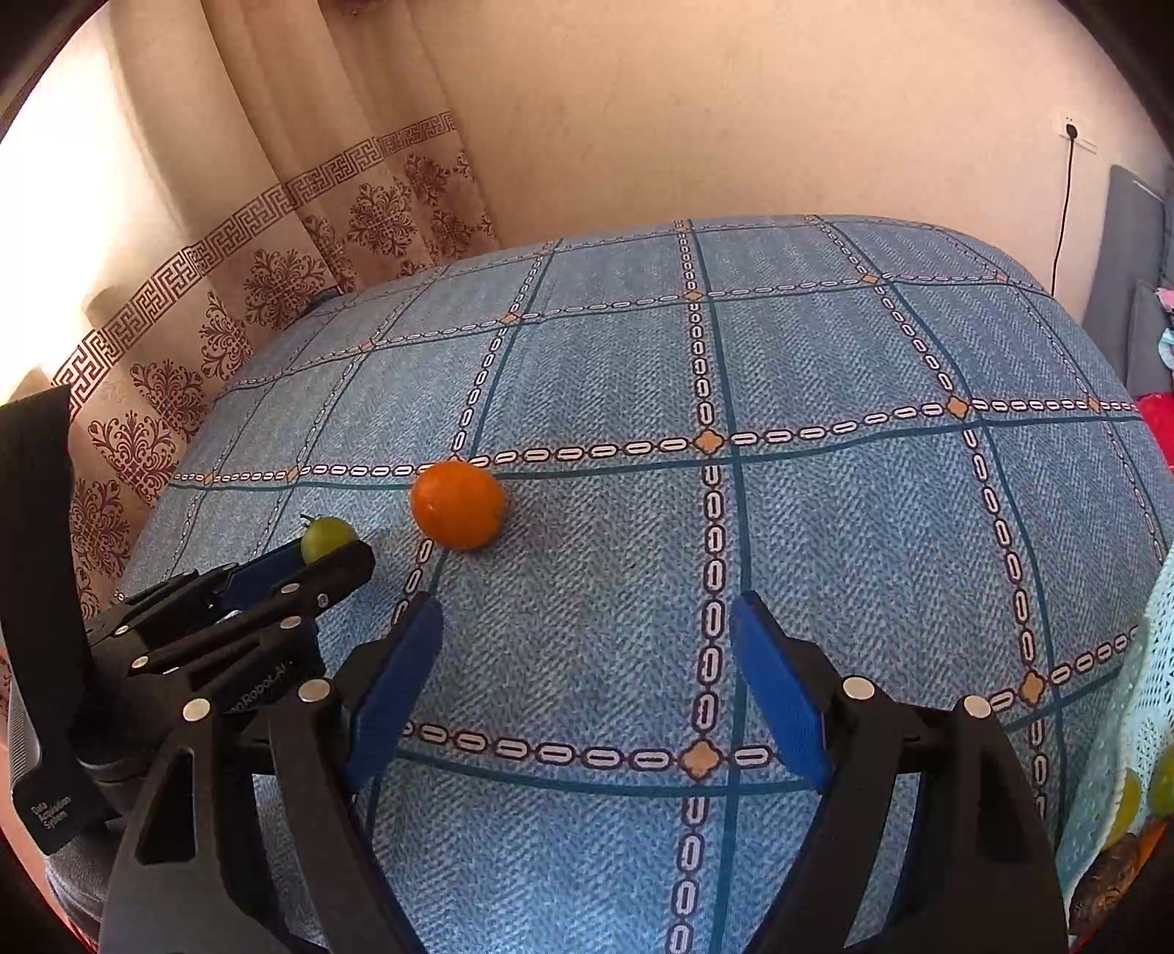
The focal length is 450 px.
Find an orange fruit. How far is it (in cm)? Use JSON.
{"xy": [458, 501], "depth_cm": 17.2}
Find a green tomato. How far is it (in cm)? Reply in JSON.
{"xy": [323, 534], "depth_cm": 17.1}
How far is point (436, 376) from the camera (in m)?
0.276
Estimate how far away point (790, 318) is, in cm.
23.0
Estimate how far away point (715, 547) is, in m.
0.162
